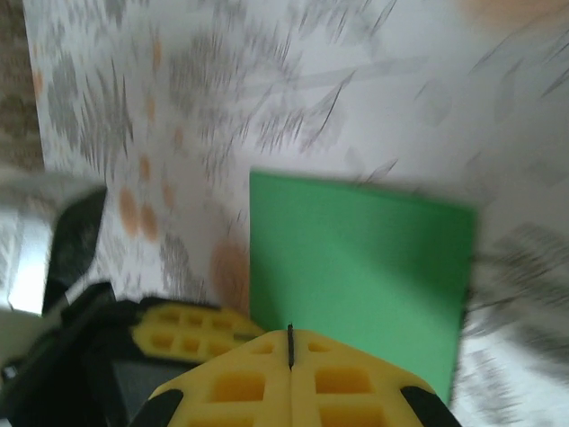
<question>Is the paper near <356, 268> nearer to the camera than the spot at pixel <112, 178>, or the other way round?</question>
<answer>paper near <356, 268></answer>
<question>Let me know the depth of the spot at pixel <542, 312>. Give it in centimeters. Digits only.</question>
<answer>8.3</answer>
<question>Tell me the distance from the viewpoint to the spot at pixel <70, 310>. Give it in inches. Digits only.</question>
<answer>6.4</answer>
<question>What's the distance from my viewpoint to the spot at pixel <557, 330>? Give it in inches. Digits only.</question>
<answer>3.2</answer>
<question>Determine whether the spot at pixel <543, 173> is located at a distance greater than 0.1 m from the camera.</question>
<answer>No.</answer>
